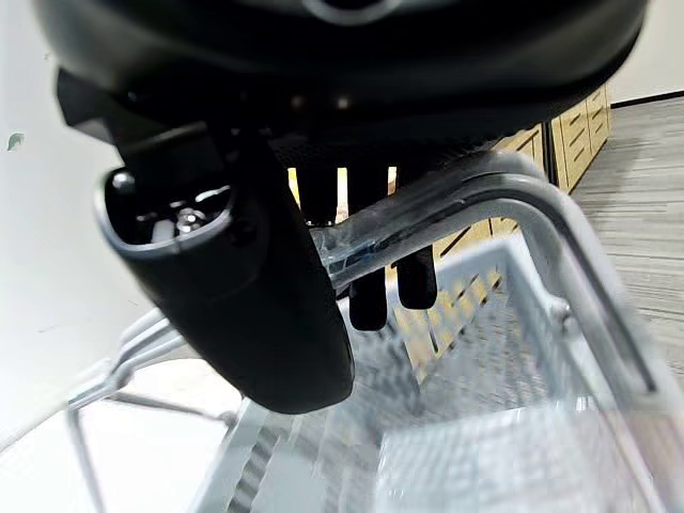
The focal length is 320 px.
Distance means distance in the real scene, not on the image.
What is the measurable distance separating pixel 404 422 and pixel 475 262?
0.22 meters

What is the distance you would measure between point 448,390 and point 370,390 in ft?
0.30

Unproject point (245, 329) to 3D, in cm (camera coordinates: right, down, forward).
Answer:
(-1.9, 1.3, 6.5)

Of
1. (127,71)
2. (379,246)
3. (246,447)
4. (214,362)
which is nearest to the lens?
(127,71)

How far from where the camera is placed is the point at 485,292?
31.1 centimetres

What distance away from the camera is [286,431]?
302mm

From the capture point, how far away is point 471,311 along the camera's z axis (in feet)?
1.06

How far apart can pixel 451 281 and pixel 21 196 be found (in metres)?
1.05

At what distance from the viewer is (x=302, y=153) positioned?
6.8 cm

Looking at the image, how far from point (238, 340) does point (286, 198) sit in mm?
30

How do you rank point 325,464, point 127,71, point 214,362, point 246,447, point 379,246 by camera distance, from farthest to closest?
point 325,464
point 246,447
point 379,246
point 214,362
point 127,71

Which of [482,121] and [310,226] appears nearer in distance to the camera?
[482,121]

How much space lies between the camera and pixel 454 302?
0.32m

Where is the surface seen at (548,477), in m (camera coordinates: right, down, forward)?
(0.188, 0.190, 0.290)

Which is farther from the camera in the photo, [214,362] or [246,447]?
[246,447]

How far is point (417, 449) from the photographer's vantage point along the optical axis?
37.3cm

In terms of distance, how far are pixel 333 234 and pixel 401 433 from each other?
1.253 ft

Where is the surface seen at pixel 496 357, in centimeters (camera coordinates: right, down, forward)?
(16.1, 9.4, 33.4)

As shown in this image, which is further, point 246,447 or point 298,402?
point 246,447

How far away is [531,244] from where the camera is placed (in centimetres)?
9.2

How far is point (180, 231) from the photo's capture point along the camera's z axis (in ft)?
0.18

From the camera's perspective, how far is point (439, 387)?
1.192 feet

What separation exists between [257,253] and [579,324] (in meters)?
0.09
